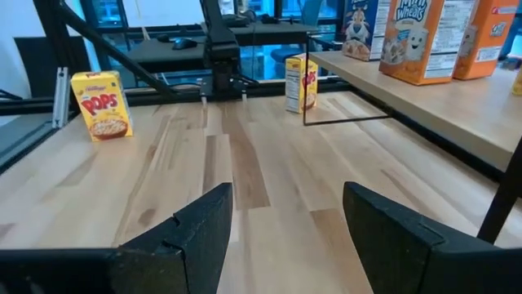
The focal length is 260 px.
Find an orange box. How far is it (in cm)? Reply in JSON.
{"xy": [468, 69], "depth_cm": 28.6}
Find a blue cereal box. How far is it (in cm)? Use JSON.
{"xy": [369, 41], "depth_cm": 38.8}
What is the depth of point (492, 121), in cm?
19.4
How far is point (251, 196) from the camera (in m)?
0.357
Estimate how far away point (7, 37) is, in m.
2.916
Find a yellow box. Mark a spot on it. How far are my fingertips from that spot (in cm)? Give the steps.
Where the fingertips would meet: at (291, 193), depth ≈ 10.9 cm
Yellow box: at (296, 61), depth ≈ 57.0 cm
Forward = object depth − fingertip depth = 57.0 − 10.9 = 46.1 cm
Right of the fingertips ≈ 5.5 cm
Down from the fingertips ≈ -20.5 cm
Total distance = √(forward² + right² + down²) = √(46.1² + 5.5² + (-20.5)²) = 50.8 cm
